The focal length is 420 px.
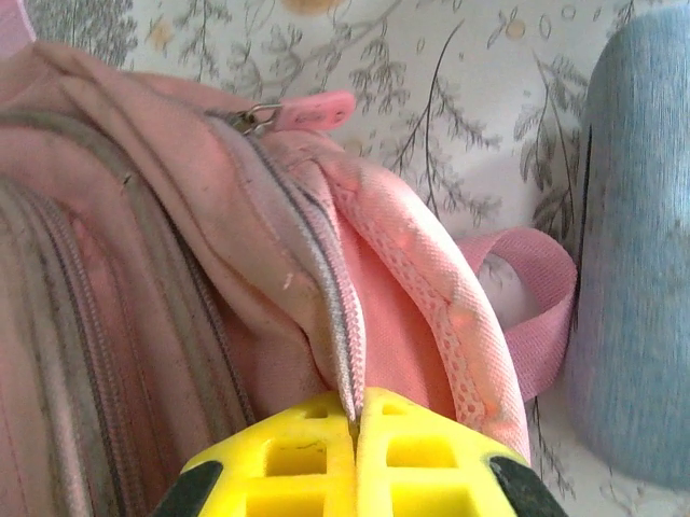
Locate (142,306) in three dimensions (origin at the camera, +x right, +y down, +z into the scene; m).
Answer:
(-0.057, 0.013, 0.116)

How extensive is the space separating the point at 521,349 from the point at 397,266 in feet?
0.237

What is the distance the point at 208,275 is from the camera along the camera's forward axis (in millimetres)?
110

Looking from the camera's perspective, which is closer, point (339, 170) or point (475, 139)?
point (339, 170)

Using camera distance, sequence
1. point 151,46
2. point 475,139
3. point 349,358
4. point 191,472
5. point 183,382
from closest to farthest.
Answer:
point 191,472, point 349,358, point 183,382, point 475,139, point 151,46

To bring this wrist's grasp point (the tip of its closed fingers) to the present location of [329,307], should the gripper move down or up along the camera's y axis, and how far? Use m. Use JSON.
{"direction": "up", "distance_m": 0.024}

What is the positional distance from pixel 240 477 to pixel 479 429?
6.1 centimetres

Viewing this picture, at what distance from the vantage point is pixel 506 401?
0.099 m

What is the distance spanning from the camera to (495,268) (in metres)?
0.169

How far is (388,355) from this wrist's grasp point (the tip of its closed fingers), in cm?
2.0

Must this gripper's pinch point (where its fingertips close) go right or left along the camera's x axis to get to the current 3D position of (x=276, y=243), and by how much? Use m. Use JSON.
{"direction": "left", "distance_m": 0.019}

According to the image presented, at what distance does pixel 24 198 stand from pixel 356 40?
0.154 metres

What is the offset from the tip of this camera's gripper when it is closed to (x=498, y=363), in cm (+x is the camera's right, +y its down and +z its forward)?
(3.4, -0.9, 0.6)

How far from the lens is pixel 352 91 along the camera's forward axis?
7.75 inches

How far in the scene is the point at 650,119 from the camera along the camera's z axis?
132 mm

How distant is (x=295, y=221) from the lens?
100mm

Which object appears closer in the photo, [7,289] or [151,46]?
[7,289]

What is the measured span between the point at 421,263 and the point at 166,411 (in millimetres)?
76

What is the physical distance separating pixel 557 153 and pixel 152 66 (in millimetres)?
209

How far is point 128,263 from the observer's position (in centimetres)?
11.9

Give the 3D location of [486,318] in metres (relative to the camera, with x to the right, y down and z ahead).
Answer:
(0.033, 0.014, 0.101)

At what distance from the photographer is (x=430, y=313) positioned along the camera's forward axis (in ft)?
0.349

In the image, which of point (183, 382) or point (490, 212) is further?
point (490, 212)

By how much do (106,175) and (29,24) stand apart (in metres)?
0.206

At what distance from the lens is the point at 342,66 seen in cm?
20.1

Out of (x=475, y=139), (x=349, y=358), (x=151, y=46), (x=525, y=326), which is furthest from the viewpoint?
(x=151, y=46)

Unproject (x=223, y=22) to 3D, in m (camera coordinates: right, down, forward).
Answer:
(-0.066, -0.126, 0.221)
